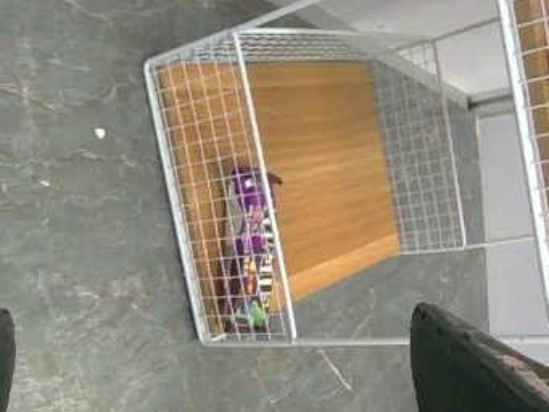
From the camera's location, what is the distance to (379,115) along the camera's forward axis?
0.71 metres

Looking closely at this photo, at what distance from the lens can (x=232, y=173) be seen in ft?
1.54

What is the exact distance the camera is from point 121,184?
44.3 centimetres

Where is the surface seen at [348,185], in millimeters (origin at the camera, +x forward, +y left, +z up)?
(645, -66, 18)

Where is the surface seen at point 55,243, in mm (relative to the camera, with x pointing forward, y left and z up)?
(398, 129, -22)

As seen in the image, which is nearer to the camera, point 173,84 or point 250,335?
point 173,84

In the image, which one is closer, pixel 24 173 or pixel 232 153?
pixel 24 173

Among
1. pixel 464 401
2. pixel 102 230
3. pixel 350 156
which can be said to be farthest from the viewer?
pixel 350 156

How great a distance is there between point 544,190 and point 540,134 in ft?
0.09

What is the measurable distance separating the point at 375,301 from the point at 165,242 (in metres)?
0.29

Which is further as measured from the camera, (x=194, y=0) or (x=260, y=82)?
(x=260, y=82)

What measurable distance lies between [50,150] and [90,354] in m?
0.12

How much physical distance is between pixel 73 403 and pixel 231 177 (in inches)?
7.27

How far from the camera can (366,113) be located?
2.249 feet

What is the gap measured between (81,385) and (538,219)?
10.45 inches

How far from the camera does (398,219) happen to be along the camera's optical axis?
0.72 metres

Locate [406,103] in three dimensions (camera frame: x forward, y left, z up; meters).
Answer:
(0.773, -0.141, 0.110)

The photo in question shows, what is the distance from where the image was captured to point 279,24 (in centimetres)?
60.1

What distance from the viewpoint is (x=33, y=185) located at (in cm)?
39.0

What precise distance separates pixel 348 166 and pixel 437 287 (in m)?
0.24

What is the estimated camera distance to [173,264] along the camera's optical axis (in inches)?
18.62

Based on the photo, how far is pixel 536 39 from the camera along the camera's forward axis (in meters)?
0.33

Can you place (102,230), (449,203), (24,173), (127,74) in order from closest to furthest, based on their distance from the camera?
(24,173), (102,230), (127,74), (449,203)
